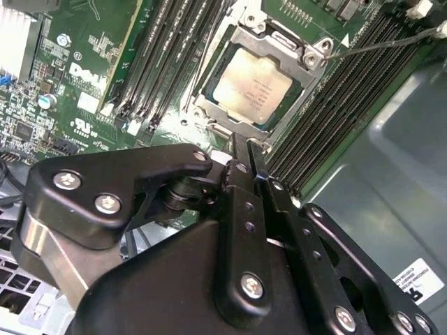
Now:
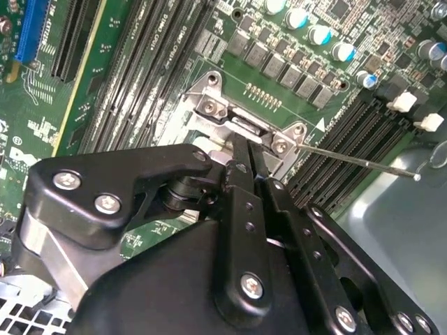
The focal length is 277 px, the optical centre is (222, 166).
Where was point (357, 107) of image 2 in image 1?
[379, 20]
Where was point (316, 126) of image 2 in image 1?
[342, 42]
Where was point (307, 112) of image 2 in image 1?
[334, 27]
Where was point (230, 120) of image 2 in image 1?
[270, 34]
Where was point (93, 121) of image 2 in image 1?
[148, 34]
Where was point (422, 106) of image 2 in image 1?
[437, 12]
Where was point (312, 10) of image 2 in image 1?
out of view
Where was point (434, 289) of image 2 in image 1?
out of view
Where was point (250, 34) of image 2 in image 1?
out of view
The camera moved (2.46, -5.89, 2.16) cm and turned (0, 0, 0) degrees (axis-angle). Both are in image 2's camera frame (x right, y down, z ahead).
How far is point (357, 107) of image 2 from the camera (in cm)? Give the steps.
Same point in image 1: (379, 20)
Lens distortion: small
With the camera's turn undone = (379, 20) rotated by (0, 0, 0) degrees = (379, 20)
Shift in y = 20 - 107 = -87 px
Pixels from centre = 20 - 166 = -146 px
Depth = (focal length * move down - pixels from centre * move ahead) / shift = (277 * (-5.89) - (-146) * 2.16) / (-87) = (-1631.53 - (-315.36)) / (-87) = -1316.17 / (-87) = 15.1 cm
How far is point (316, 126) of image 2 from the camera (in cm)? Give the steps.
Same point in image 1: (342, 42)
Lens distortion: small
With the camera's turn undone = (342, 42) rotated by (0, 0, 0) degrees = (342, 42)
Shift in y = 42 - 126 = -84 px
Pixels from centre = 42 - 166 = -124 px
Depth = (focal length * move down - pixels from centre * move ahead) / shift = (277 * (-5.89) - (-124) * 2.16) / (-84) = (-1631.53 - (-267.84)) / (-84) = -1363.69 / (-84) = 16.2 cm
